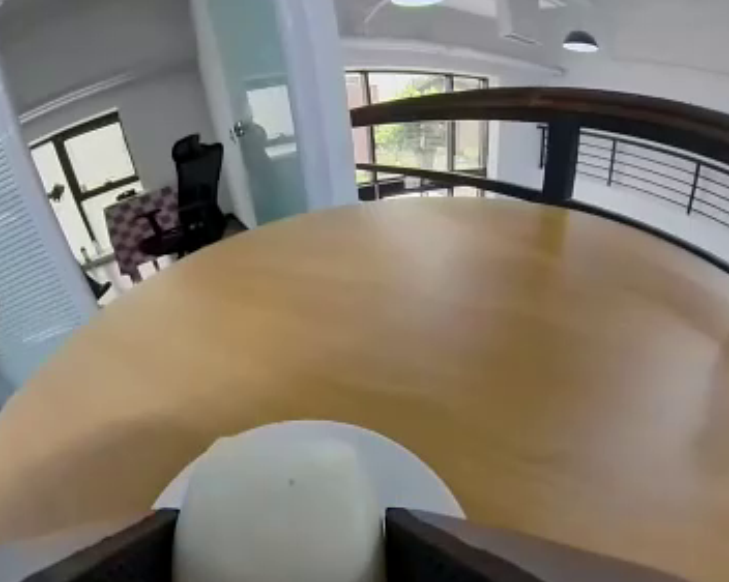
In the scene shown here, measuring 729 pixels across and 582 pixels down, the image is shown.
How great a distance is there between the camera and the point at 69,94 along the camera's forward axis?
2217mm

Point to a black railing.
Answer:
(661,112)

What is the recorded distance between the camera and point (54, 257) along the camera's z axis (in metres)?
0.742

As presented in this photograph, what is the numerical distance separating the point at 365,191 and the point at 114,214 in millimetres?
3651

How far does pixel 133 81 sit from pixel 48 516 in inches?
169.51

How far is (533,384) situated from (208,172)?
2365mm

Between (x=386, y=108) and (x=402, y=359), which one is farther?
(x=386, y=108)

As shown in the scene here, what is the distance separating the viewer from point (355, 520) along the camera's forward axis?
0.209 ft

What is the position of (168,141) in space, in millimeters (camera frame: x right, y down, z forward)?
(-2194, -1892, 3172)

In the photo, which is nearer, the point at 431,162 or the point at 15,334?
the point at 15,334

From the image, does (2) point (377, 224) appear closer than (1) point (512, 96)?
Yes

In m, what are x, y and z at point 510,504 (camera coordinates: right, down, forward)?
(0.077, 0.098, 0.129)

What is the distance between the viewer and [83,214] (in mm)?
2945

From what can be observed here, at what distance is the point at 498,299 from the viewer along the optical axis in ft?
0.996

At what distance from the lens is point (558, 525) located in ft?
0.387

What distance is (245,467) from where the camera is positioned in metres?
0.069

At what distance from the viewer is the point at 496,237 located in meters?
0.460

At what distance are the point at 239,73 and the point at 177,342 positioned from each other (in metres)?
1.606
